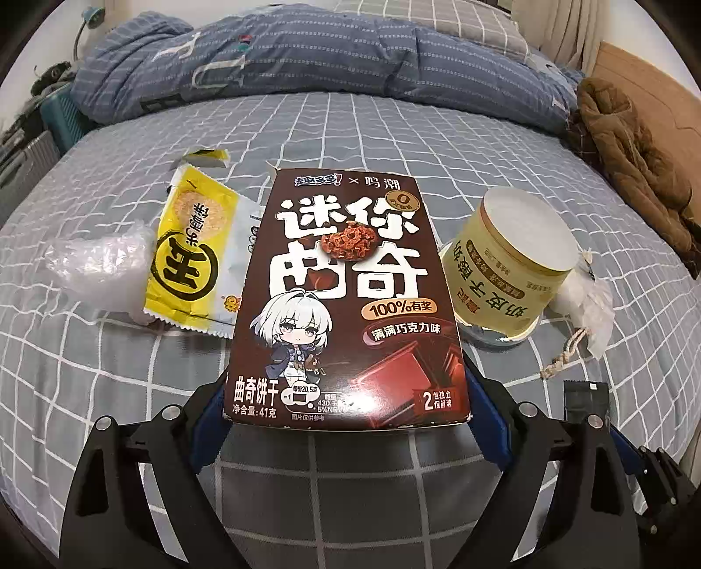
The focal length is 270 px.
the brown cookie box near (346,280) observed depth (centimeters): 11.2
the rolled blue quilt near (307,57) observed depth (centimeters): 42.0
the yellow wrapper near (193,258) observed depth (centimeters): 13.2
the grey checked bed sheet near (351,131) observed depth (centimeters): 34.5
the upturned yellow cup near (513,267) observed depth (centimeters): 11.0
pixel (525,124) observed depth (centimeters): 57.0
